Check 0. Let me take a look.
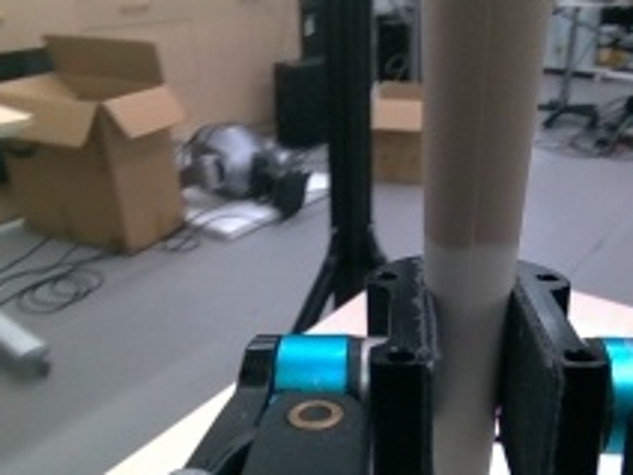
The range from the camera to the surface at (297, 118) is 3.26 meters.
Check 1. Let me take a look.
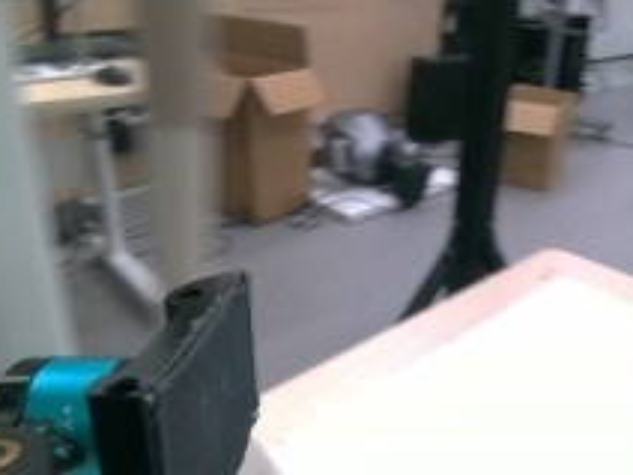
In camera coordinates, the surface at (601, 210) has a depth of 2.52 meters.
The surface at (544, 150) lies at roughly 2.62 meters from the camera.
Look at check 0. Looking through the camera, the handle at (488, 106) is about 0.08 meters away.
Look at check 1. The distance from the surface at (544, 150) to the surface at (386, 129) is 0.66 meters.
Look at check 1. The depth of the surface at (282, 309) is 1.84 meters.
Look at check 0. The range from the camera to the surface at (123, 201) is 2.22 meters.
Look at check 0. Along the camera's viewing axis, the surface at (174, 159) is 2.37 meters out.
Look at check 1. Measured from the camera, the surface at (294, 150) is 2.39 meters away.
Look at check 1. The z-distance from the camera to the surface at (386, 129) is 2.64 meters.
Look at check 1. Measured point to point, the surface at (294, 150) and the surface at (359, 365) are 1.89 meters apart.
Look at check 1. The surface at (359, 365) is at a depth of 0.56 meters.
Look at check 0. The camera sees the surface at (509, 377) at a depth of 0.10 meters.
